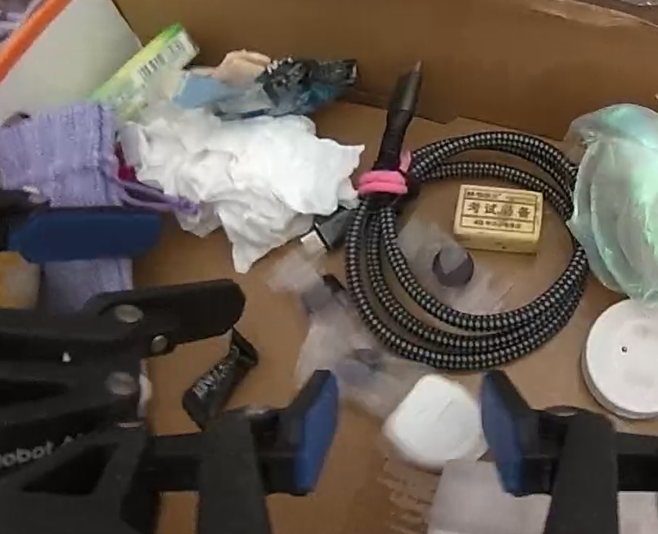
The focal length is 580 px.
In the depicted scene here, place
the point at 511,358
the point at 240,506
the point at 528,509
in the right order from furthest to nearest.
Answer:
the point at 511,358 → the point at 528,509 → the point at 240,506

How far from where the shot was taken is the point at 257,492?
0.237ft

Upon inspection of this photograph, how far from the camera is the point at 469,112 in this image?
0.225 metres

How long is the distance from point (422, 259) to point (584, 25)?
0.322ft

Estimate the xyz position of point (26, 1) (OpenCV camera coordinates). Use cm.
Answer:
(-25.9, -21.4, 40.0)

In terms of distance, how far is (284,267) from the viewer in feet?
0.691

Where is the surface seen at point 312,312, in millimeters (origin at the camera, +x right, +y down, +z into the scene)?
(-6, 16, 207)

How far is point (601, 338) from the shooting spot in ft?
0.569

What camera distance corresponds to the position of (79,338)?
0.401ft

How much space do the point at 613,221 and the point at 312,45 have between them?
0.144 m

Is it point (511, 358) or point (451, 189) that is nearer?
point (511, 358)

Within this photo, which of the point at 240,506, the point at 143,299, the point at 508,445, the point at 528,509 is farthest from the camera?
the point at 143,299

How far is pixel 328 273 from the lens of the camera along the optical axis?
0.212 m

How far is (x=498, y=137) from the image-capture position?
205mm

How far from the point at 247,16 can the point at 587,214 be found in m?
0.164

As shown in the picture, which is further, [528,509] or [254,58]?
[254,58]

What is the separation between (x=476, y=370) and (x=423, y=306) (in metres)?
0.028

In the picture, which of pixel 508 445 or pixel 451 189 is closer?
pixel 508 445

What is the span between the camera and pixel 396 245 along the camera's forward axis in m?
0.198

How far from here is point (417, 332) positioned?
192 mm

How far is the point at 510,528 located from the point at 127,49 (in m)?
0.291

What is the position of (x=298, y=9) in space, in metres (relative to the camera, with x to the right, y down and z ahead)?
(-0.015, -0.104, 0.220)
